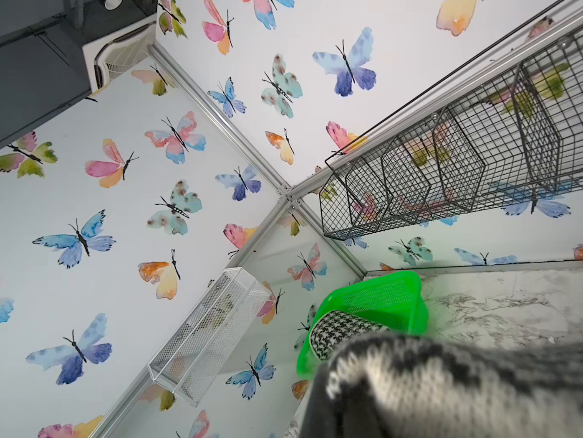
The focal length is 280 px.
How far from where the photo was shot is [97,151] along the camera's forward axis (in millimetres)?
789

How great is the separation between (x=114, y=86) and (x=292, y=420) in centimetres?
100.5

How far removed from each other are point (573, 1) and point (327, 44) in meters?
0.365

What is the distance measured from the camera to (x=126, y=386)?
0.723 m

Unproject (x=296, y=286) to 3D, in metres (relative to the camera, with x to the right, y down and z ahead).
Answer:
(0.025, 0.214, 0.951)

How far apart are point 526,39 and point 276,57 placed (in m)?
0.462

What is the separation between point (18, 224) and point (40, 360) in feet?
0.909

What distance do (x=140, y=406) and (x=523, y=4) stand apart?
102.0 centimetres

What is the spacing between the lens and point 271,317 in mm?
898

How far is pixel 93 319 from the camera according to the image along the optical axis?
0.726m

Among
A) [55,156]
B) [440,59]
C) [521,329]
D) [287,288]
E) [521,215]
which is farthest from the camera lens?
[287,288]

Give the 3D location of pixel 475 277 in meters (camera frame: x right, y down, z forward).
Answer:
(0.451, 0.133, 0.626)

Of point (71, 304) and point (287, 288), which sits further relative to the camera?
point (287, 288)

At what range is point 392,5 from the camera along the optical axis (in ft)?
1.378

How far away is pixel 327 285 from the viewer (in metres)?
1.000

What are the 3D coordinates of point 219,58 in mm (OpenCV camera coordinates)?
(-172, -374, 735)

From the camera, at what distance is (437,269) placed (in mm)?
755

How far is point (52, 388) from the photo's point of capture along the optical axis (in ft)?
2.205

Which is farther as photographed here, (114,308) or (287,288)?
(287,288)

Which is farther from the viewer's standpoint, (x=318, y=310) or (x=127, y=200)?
(x=318, y=310)

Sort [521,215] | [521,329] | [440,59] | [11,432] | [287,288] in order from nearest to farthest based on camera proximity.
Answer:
1. [440,59]
2. [521,329]
3. [521,215]
4. [11,432]
5. [287,288]

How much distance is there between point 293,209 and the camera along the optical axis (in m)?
0.983

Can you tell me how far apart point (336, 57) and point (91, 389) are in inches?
33.58
